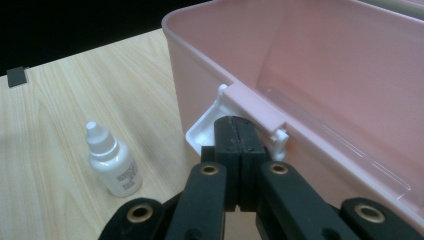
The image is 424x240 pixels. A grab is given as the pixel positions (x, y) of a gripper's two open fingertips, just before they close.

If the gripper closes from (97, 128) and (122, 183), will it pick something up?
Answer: Yes

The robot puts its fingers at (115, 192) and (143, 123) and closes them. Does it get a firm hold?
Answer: No

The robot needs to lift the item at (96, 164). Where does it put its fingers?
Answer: [[57, 180], [149, 129]]

